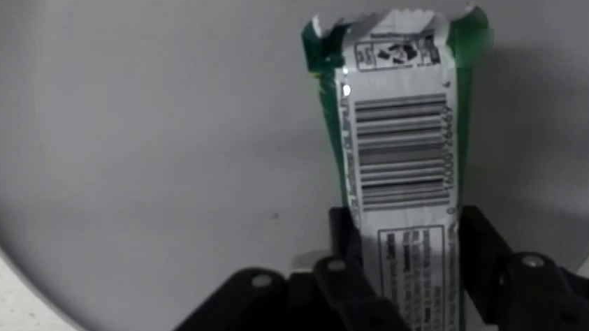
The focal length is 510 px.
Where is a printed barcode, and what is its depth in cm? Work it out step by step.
Location: (406, 160)
Opposite edges: (400, 98), (408, 207)
Size in the image = sqrt((408 - 400)**2 + (207 - 98)**2) = 109 px
Actual size ~ 3.2 cm
Depth = focal length * actual size / size in the image = 510 * 3.2 / 109 = 15.0 cm
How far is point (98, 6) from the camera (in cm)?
18.9
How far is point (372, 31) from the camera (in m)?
0.136
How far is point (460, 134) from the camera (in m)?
0.141
